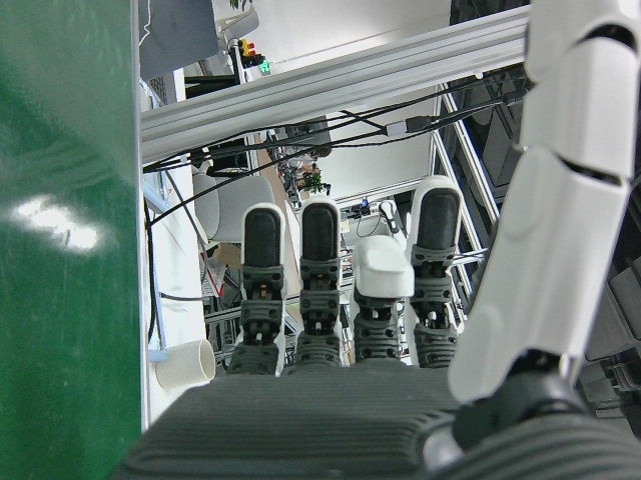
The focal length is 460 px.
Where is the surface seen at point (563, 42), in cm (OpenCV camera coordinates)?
(5.3, -4.4, 10.2)

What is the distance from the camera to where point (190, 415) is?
106 millimetres

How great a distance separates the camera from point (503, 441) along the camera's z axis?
0.09 m

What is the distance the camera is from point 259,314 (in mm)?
207

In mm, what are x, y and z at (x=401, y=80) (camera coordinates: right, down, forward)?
(96, -197, 561)

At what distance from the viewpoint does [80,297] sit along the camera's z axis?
267 mm

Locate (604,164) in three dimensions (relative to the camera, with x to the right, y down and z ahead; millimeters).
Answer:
(57, -16, 94)

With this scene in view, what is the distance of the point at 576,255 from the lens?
0.09 meters

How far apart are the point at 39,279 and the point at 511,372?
0.23m

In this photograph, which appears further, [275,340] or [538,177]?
[275,340]

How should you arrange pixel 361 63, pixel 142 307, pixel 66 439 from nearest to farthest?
pixel 66 439
pixel 142 307
pixel 361 63

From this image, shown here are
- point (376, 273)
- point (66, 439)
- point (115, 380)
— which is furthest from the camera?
point (115, 380)

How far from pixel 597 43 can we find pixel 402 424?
0.298 feet

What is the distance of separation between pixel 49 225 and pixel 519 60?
1.753 feet

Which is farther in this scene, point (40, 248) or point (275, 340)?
point (40, 248)

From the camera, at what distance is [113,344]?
0.952 ft

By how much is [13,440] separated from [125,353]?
10.6 cm

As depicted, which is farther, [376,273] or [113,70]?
[113,70]

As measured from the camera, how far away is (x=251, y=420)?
10.4cm

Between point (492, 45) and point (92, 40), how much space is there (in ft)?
1.41

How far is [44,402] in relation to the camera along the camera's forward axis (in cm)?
21.9

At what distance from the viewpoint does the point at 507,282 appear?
10.1 cm

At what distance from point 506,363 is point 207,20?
1.28 m
